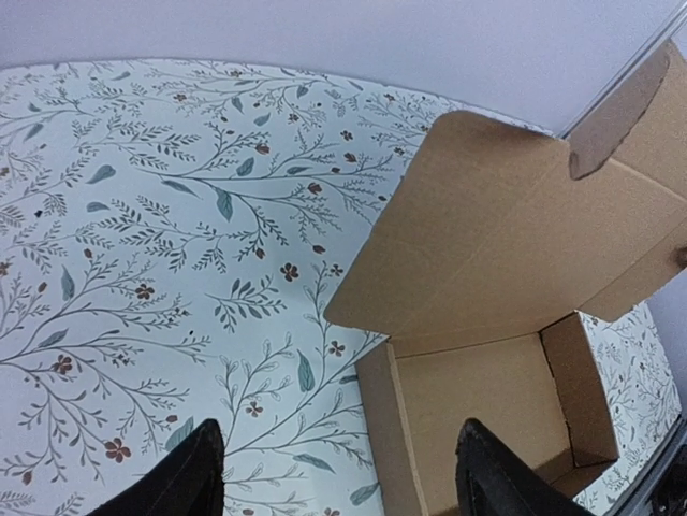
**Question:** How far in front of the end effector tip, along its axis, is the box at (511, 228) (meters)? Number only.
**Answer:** 0.11

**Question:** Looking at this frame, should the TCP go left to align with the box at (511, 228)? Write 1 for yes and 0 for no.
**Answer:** 0

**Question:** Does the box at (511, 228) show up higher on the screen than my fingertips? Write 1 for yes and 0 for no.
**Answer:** 1

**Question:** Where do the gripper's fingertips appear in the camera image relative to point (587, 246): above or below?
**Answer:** below

